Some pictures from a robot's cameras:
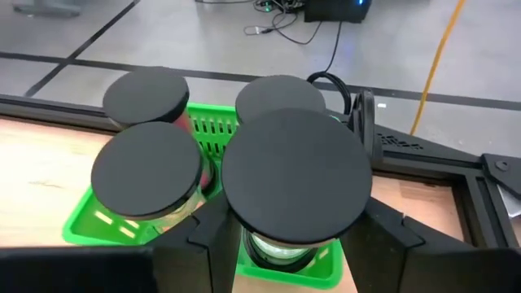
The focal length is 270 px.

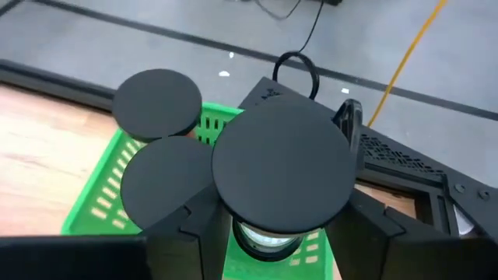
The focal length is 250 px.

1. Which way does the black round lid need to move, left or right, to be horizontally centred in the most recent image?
right
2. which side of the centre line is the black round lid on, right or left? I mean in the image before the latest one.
left
